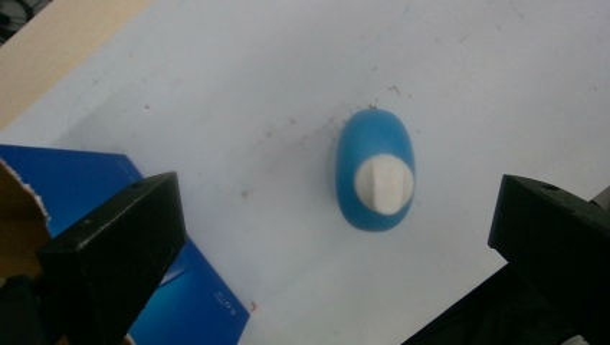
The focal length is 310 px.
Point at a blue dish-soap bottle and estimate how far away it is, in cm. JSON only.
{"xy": [376, 163], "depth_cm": 17.7}
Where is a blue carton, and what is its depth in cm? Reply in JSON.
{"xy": [193, 314], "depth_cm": 28.8}
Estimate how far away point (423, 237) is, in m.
0.365
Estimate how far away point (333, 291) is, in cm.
37.0
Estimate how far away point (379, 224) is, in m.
0.200
